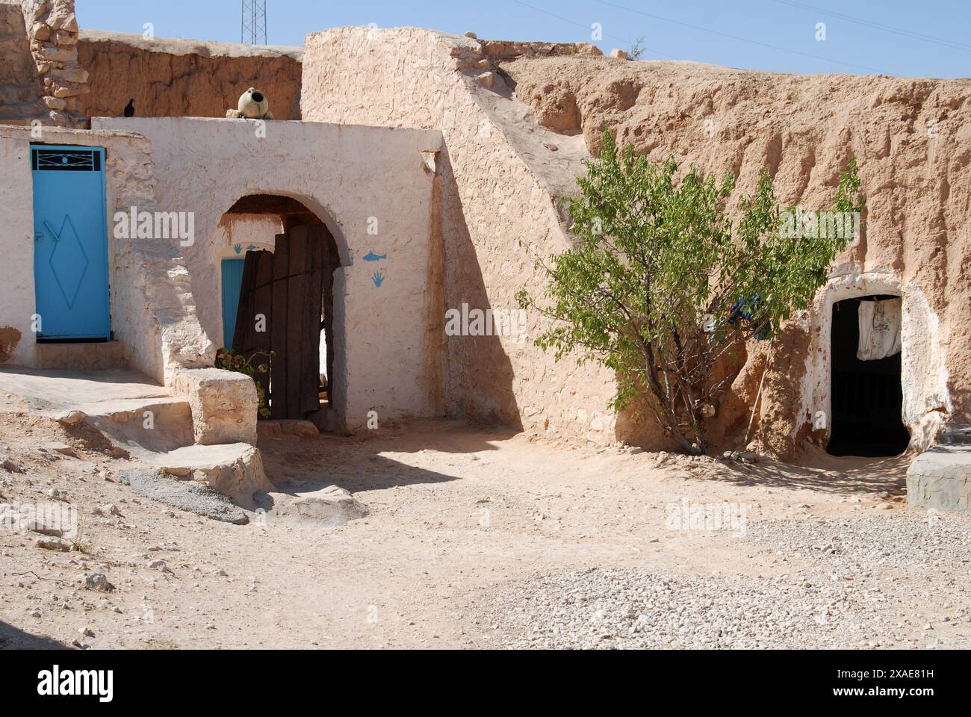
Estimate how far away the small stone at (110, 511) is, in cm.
628.1
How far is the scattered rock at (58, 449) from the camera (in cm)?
708.6
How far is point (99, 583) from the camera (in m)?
5.062
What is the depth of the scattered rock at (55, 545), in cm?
542.6
